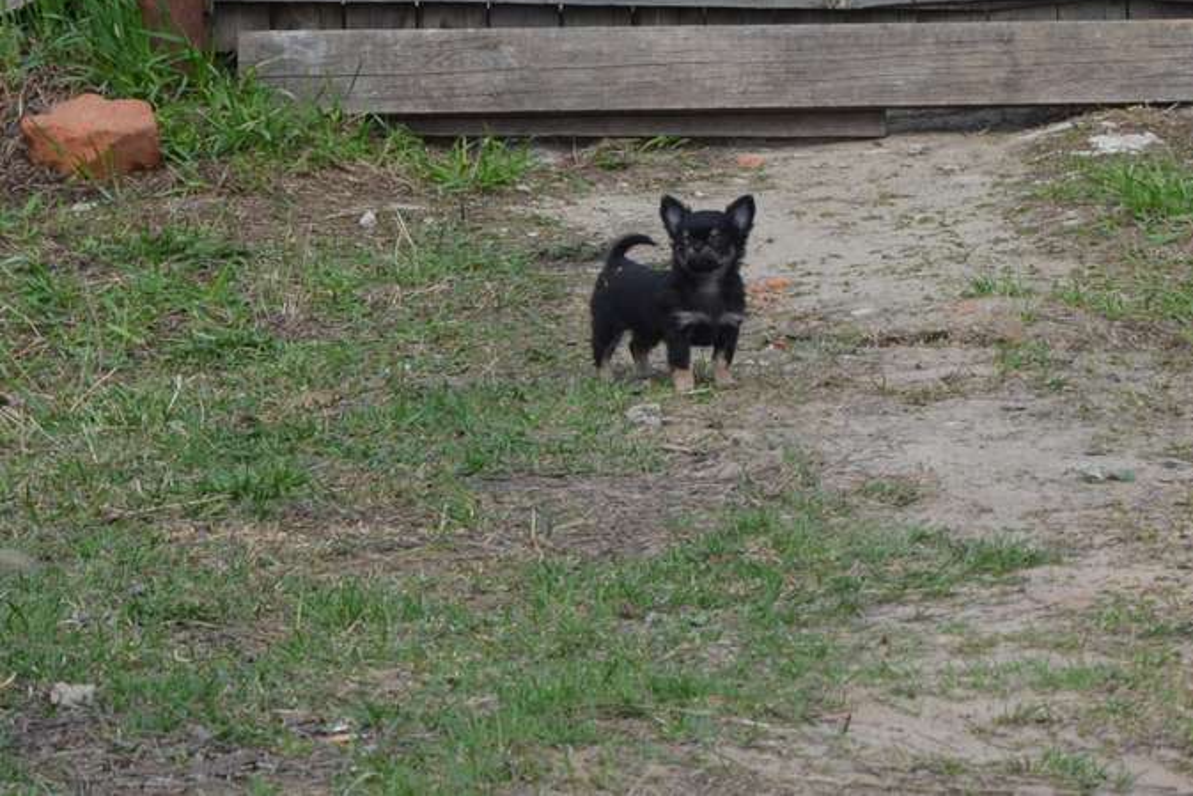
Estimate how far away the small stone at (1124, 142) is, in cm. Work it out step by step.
Edges: (1087, 142), (1161, 141)
True size ≈ 34.5 cm
Size in the image = √((1161 − 1087)² + (142 − 141)²) = 74 px
Focal length ≈ 2270 px
Distance = focal length × true size / size in the image = 2270 × 34.5 / 74 = 1058.3 cm
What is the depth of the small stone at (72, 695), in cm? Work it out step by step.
Edges: (48, 694), (94, 697)
True size ≈ 10.2 cm
Size in the image = √((94 − 48)² + (697 − 694)²) = 46 px
Distance = focal length × true size / size in the image = 2270 × 10.2 / 46 = 503.3 cm
